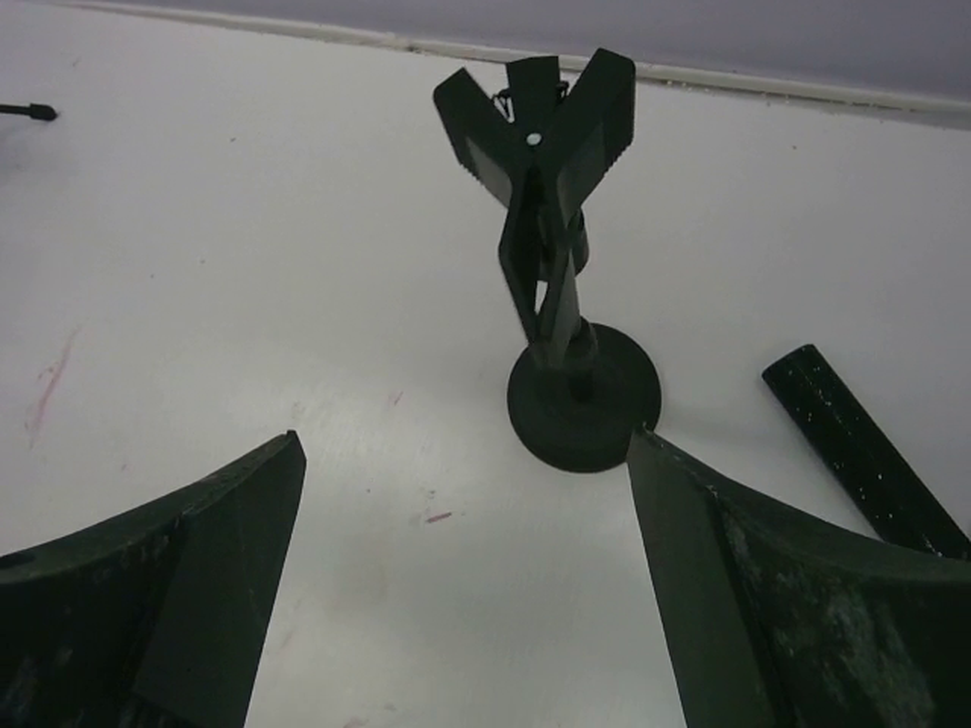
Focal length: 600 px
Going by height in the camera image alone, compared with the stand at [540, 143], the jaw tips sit lower.
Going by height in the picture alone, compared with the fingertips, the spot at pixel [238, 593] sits lower.
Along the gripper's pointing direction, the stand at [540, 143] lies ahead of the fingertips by 5.3 cm.
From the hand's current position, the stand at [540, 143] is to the right.
